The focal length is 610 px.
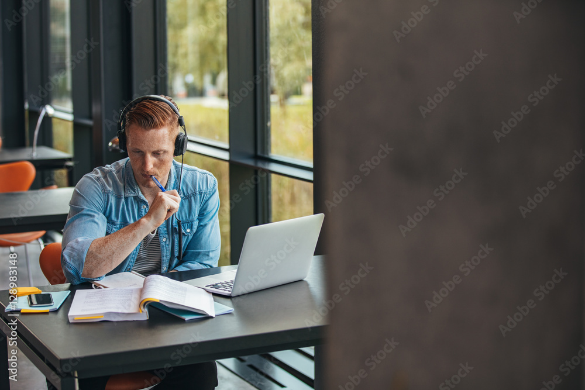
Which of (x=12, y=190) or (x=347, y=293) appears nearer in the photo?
(x=347, y=293)

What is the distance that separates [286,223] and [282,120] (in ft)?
5.50

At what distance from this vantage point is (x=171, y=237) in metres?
2.04

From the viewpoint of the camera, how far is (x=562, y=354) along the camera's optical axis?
0.45m

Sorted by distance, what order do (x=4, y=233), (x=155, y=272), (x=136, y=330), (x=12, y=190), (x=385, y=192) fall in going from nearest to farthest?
(x=385, y=192)
(x=136, y=330)
(x=155, y=272)
(x=4, y=233)
(x=12, y=190)

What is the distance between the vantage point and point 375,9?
0.37m

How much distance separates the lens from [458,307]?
406 millimetres

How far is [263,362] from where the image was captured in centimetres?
301

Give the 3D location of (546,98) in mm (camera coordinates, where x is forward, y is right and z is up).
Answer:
(432, 180, 68)

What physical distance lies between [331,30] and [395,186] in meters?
0.10

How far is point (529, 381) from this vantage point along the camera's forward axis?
433mm

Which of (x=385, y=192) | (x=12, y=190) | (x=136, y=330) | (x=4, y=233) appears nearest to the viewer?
(x=385, y=192)

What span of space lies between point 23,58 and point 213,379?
7094 millimetres

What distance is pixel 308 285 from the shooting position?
68.3 inches

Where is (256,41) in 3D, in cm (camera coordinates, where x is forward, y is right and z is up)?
(332, -20, 84)

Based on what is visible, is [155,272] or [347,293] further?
[155,272]

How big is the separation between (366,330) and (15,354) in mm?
3076

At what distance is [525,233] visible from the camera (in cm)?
43

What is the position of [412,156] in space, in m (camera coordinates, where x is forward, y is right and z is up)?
(0.38, 0.07, 0.02)

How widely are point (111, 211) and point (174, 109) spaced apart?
15.7 inches

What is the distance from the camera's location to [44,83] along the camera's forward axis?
7.66m

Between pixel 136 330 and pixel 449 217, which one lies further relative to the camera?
pixel 136 330

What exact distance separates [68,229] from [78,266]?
178mm
